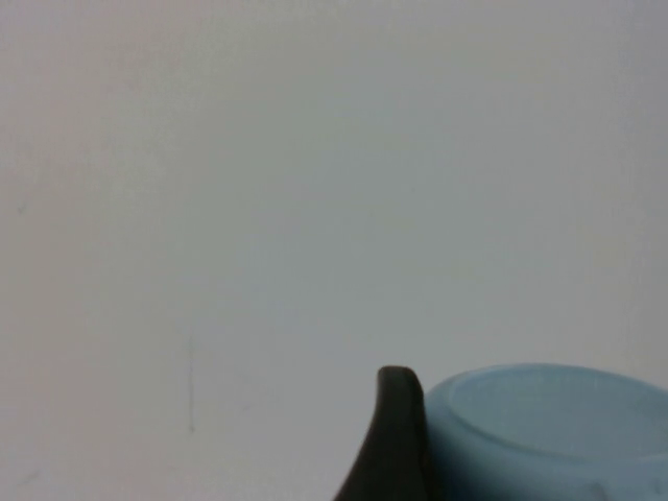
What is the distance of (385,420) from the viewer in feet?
0.328

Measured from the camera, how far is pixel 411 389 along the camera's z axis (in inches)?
4.32

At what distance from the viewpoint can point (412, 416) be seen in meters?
0.100

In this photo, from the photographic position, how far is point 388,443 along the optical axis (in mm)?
94

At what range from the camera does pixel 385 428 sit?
0.320 feet
